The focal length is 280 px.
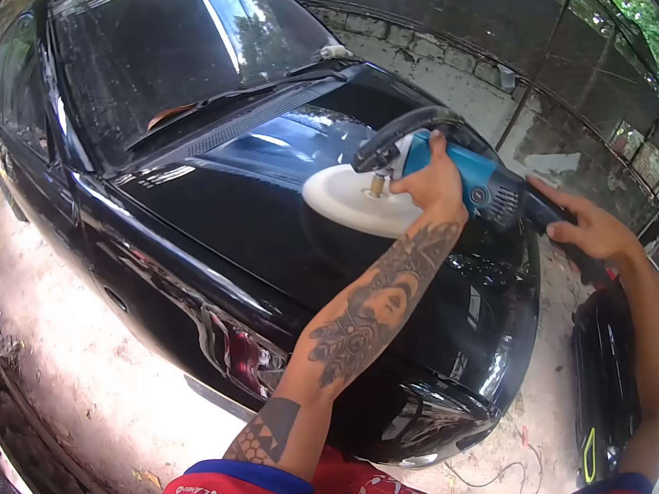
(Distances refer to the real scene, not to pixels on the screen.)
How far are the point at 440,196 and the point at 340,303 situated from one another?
16.2 cm

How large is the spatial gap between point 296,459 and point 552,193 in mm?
387

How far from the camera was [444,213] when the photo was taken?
29.2cm

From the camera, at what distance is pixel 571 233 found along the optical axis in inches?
9.33

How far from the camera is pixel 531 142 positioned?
6.402 ft

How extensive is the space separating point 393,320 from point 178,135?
52.6cm

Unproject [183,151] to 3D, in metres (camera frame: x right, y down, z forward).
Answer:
(-0.280, -0.185, 0.472)

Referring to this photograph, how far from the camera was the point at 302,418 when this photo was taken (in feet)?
0.678

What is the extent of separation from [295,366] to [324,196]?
0.257 m

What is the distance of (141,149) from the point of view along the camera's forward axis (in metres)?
0.444

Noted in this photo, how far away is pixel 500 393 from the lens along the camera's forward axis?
1.619 feet

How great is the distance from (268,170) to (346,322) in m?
0.327

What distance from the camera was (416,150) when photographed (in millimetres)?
355

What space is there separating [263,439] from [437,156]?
350mm

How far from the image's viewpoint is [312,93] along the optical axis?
749mm

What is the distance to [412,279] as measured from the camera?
0.281 metres

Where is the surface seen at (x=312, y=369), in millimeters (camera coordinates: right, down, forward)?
(-16, 116, 251)

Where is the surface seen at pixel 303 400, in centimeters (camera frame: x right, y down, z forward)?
(-2.4, 13.5, 22.4)
